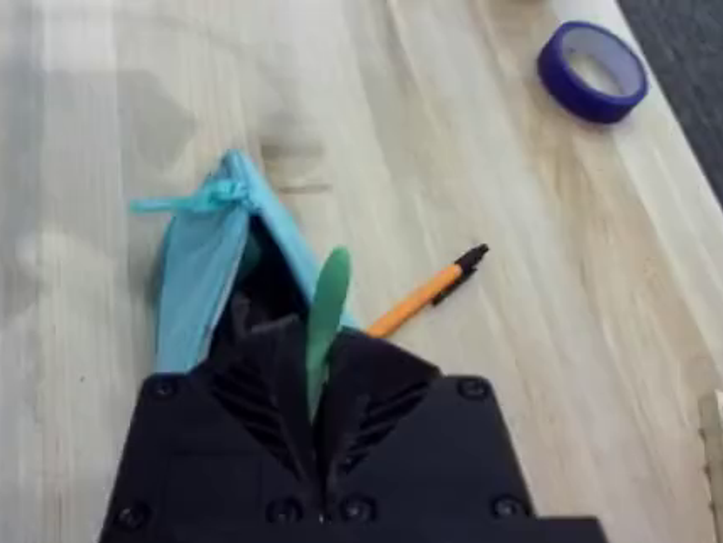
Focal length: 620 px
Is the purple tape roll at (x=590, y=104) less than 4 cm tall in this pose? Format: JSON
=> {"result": true}
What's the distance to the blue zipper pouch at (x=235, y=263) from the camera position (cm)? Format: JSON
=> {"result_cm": 27.0}
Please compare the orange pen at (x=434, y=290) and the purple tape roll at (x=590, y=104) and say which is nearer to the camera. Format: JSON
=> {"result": "orange pen"}
